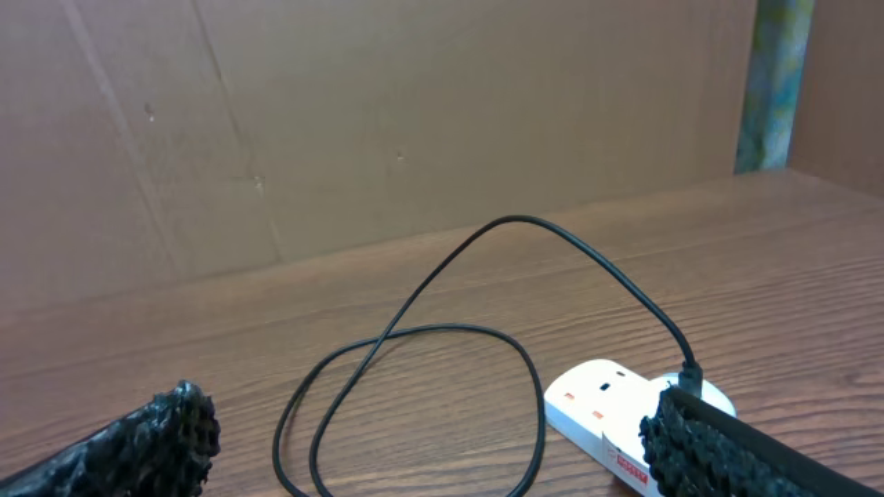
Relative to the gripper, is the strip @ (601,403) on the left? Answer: Nope
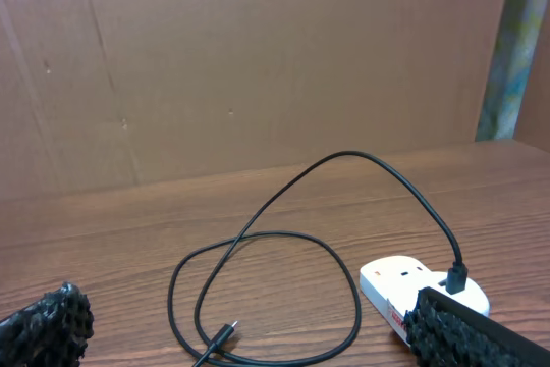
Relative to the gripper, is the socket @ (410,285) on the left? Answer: Nope
